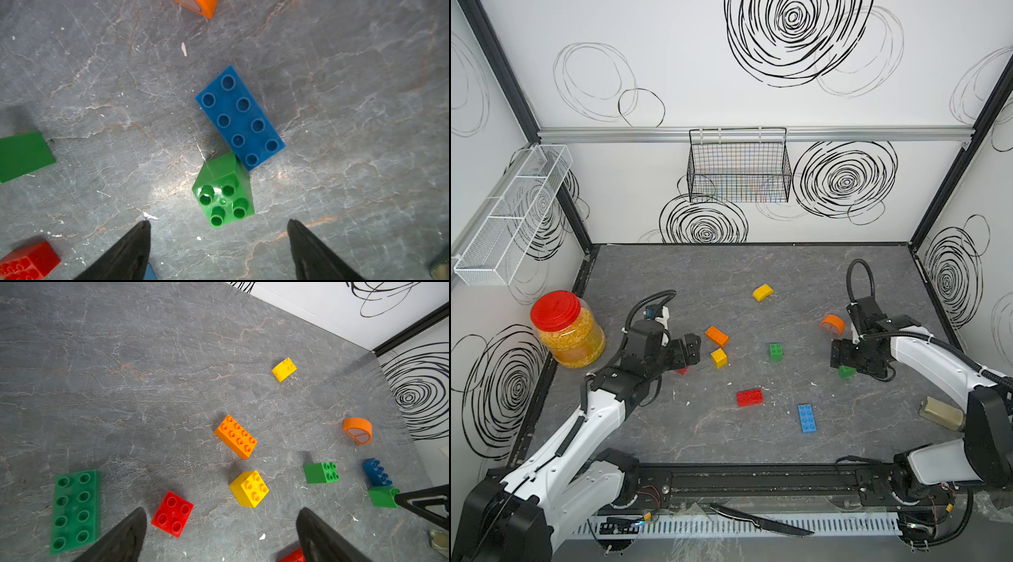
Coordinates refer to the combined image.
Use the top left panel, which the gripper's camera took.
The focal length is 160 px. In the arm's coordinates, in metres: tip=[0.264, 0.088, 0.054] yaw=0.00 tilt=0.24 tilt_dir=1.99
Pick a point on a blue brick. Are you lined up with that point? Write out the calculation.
Blue brick: pixel (239, 116)
Spot straight below the gripper: (222, 218)
Offset right in the picture ≈ 0.010 m
Offset up in the picture ≈ 0.061 m
Picture right, in the arm's axes = (cos(yaw), sin(yaw)) = (cos(0.00), sin(0.00)) = (1.000, 0.000)
Picture up, in the arm's axes = (-sin(yaw), cos(yaw)) = (0.000, 1.000)
Move = offset right × picture right + offset up × picture up = 0.010 × (1.000, 0.000) + 0.061 × (0.000, 1.000) = (0.010, 0.061) m
Goal = tip + move = (0.264, 0.088) + (0.010, 0.061) = (0.274, 0.149) m
Length of the move = √(0.010² + 0.061²) = 0.062 m
Lined up (within 0.02 m)? 0.062 ≥ 0.02, so no
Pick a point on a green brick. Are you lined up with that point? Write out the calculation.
Green brick: pixel (224, 191)
Spot straight below the gripper: (222, 218)
Offset right in the picture ≈ 0.002 m
Offset up in the picture ≈ 0.019 m
Picture right, in the arm's axes = (cos(yaw), sin(yaw)) = (cos(0.00), sin(0.00)) = (1.000, 0.000)
Picture up, in the arm's axes = (-sin(yaw), cos(yaw)) = (0.000, 1.000)
Move = offset right × picture right + offset up × picture up = 0.002 × (1.000, 0.000) + 0.019 × (0.000, 1.000) = (0.002, 0.019) m
Goal = tip + move = (0.264, 0.088) + (0.002, 0.019) = (0.266, 0.107) m
Length of the move = √(0.002² + 0.019²) = 0.019 m
Lined up (within 0.02 m)? 0.019 < 0.02, so yes
